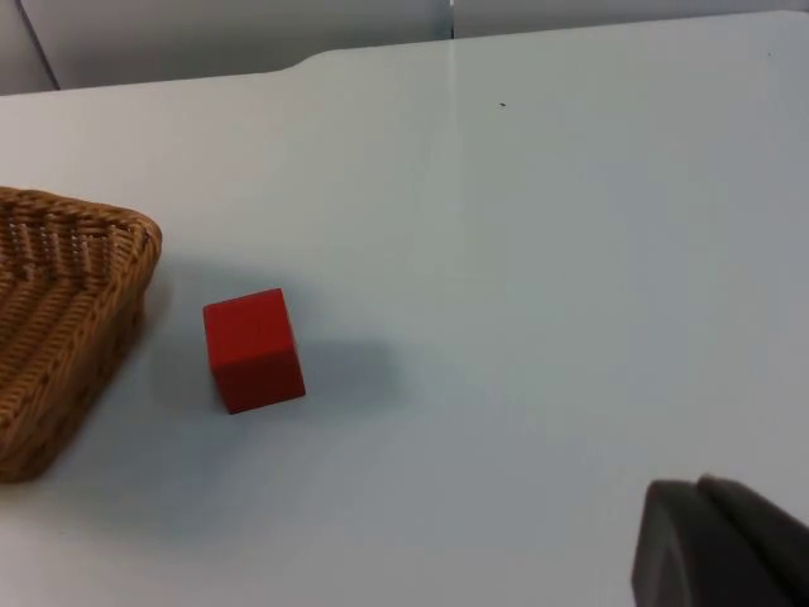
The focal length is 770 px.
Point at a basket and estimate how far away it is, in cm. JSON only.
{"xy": [77, 259], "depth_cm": 52.8}
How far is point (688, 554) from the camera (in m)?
0.095
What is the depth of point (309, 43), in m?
0.782
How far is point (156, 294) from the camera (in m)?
0.546
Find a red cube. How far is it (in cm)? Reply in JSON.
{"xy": [254, 363], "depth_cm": 44.3}
